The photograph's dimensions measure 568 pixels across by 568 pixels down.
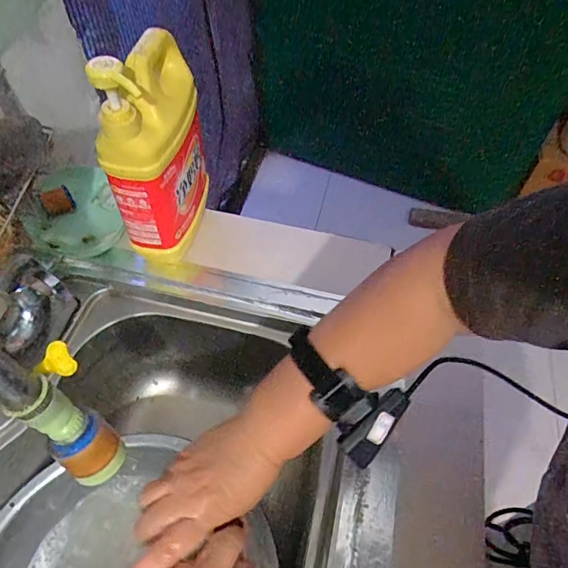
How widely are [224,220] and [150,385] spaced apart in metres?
0.258

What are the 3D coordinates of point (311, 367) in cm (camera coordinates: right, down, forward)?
(2.2, 6.6, 35.0)

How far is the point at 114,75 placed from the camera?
0.346 m

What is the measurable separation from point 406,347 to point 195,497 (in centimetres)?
19.3

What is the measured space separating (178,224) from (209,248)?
0.415 ft

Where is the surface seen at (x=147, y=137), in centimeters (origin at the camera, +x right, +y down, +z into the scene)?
(-12.2, -13.1, 39.6)

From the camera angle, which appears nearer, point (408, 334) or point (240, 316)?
point (408, 334)

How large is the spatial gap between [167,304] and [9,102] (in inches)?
11.54

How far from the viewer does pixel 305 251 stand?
0.601m

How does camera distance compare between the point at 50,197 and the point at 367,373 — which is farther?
the point at 50,197

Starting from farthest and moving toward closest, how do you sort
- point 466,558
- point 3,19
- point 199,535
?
point 3,19, point 466,558, point 199,535

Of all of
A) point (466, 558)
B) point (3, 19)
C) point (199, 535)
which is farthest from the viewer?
point (3, 19)

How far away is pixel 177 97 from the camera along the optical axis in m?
0.449

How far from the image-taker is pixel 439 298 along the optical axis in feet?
1.059

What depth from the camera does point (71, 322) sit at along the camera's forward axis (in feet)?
1.755

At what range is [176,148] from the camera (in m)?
0.427

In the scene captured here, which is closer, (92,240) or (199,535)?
(199,535)

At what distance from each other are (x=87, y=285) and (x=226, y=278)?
174mm

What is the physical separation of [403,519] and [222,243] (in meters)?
0.395

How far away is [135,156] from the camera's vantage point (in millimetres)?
396

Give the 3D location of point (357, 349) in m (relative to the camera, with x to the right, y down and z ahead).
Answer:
(0.056, 0.050, 0.340)

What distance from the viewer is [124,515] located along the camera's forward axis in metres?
0.546

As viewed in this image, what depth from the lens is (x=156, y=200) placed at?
17.71 inches
